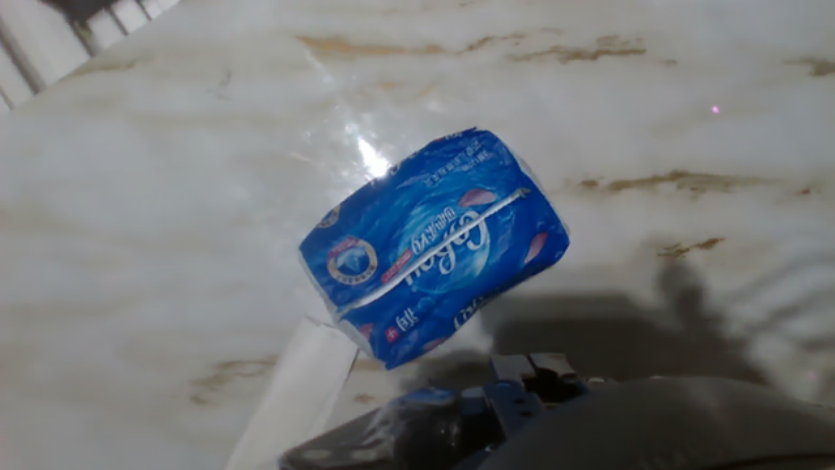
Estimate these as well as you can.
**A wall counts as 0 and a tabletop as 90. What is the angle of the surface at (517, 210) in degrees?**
85

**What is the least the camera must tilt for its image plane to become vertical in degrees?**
90

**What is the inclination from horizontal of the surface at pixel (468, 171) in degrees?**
17

